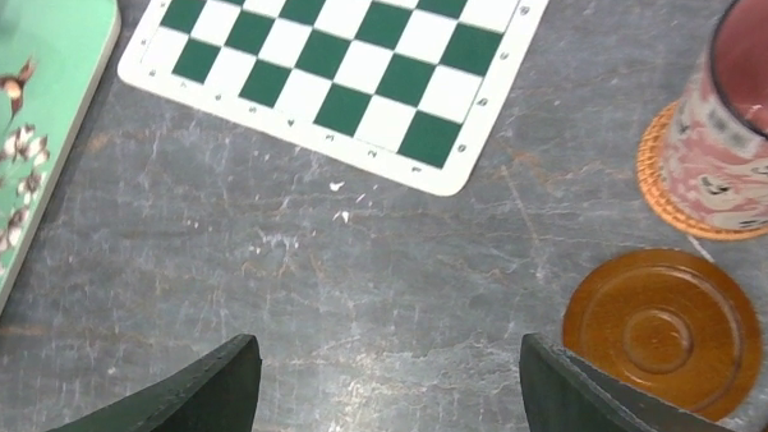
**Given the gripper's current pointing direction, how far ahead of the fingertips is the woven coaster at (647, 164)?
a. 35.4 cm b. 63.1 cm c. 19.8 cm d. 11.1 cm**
c

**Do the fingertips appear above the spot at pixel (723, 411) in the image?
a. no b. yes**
b

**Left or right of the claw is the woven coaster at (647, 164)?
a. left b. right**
b

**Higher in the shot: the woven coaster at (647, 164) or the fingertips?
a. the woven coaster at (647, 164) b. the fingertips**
a

